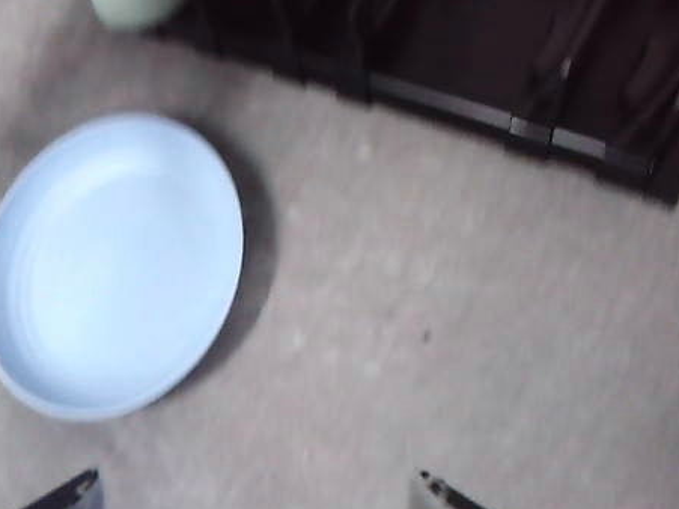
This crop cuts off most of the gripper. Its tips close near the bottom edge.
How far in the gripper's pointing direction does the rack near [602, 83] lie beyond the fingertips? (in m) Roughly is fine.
About 0.28 meters.

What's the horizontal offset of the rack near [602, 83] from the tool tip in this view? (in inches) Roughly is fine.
7 inches to the right.

